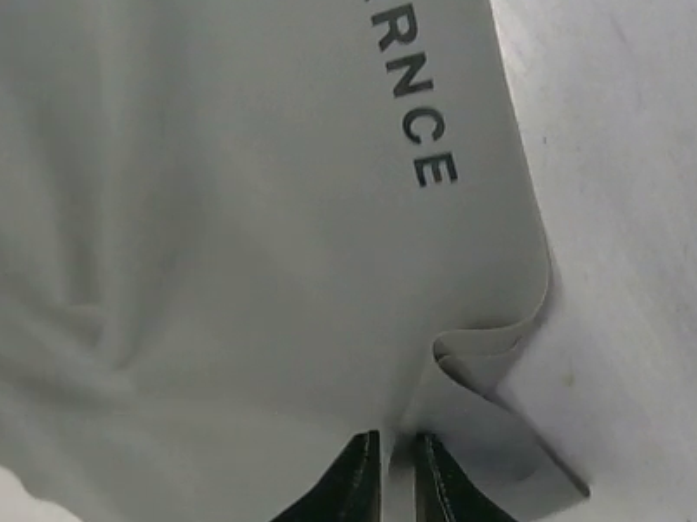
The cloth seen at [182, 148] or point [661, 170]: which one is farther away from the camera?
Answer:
The cloth seen at [182, 148].
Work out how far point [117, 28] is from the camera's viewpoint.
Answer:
13.5cm.
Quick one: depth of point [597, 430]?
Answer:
13.7cm.
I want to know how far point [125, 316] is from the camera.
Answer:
17.0cm.
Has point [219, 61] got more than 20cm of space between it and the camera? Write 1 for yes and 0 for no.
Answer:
0
